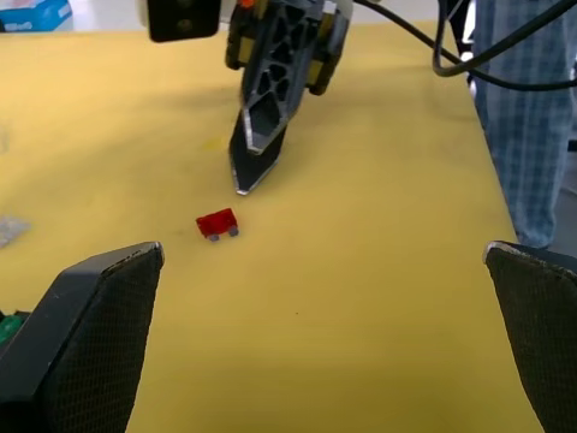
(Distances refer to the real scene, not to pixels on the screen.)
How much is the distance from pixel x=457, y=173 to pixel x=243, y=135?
119 mm
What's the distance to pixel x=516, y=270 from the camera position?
91 mm
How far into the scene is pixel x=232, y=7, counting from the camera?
274 mm
